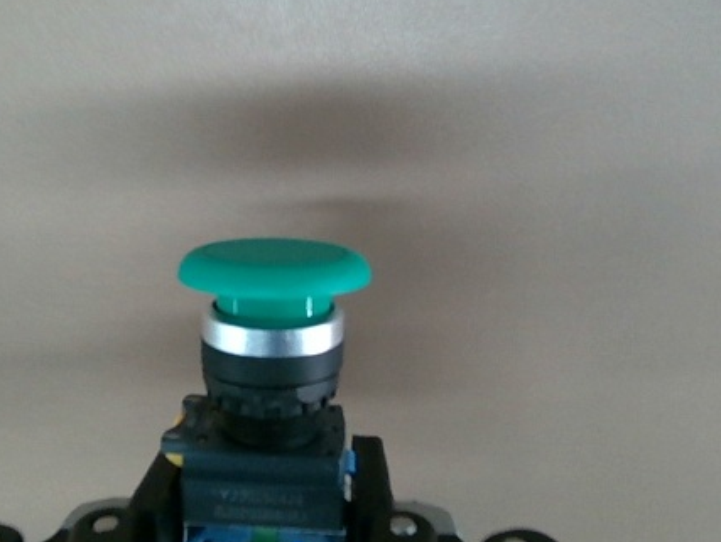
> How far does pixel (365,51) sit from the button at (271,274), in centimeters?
12 centimetres
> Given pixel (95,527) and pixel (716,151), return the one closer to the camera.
pixel (95,527)
